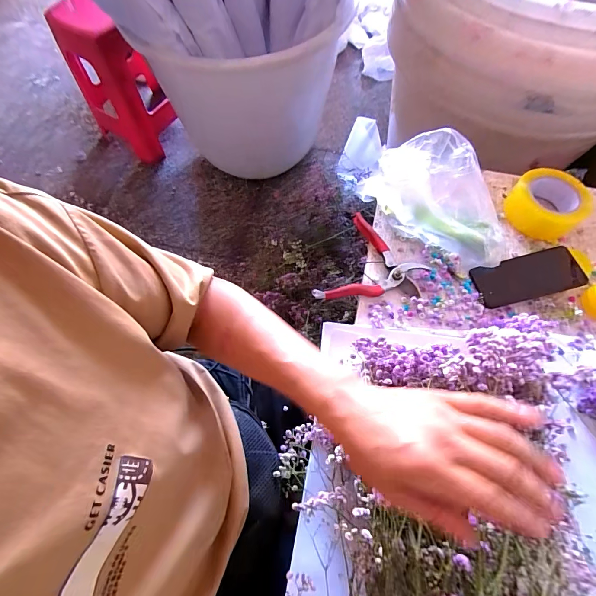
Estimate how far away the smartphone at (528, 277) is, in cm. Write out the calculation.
Opposite edges: (477, 291), (579, 264)
Real size parallel to the image plane ≈ 17.2 cm
Size in pixels = √((579 − 477)² + (291 − 264)²) = 106 px
Focal length ≈ 340 px
Distance from the camera = focal length × real size / size in pixels = 340 × 17.2 / 106 = 55.2 cm
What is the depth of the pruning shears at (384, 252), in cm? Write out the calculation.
Opposite edges: (371, 225), (315, 298)
Real size parallel to the image plane ≈ 15.2 cm
Size in pixels = √((371 − 315)² + (298 − 225)²) = 92 px
Distance from the camera = focal length × real size / size in pixels = 340 × 15.2 / 92 = 56.2 cm
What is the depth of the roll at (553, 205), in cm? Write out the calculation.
Opposite edges: (502, 205), (593, 205)
Real size parallel to the image plane ≈ 16.1 cm
Size in pixels = 593 − 502 = 91 px
Distance from the camera = focal length × real size / size in pixels = 340 × 16.1 / 91 = 60.2 cm
